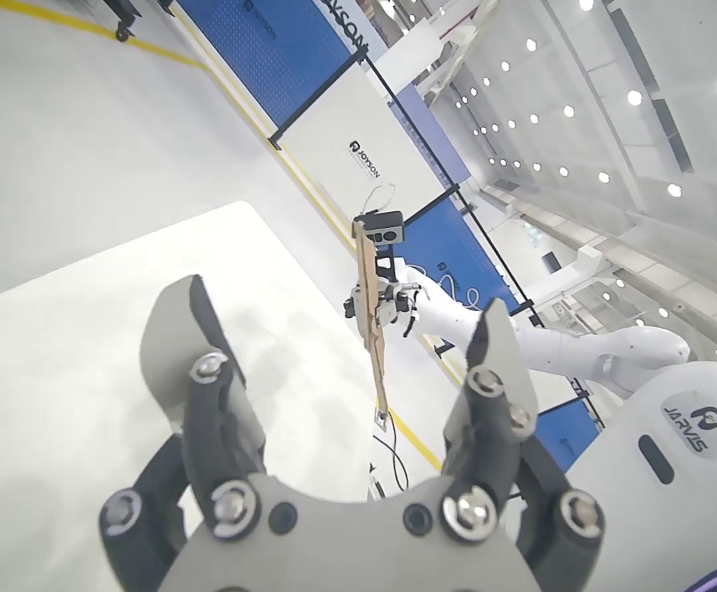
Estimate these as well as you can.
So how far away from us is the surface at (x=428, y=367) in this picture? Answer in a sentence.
From the viewpoint of this photo, the surface at (x=428, y=367) is 3.28 metres away.
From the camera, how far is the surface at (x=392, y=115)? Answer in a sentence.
From the lens, the surface at (x=392, y=115) is about 2.81 metres away.
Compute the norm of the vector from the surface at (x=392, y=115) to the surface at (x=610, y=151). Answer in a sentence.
Measured in 3D, the distance from the surface at (x=392, y=115) to the surface at (x=610, y=151) is 4.16 metres.
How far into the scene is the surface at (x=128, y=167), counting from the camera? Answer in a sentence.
From the lens, the surface at (x=128, y=167) is about 1.37 metres away.
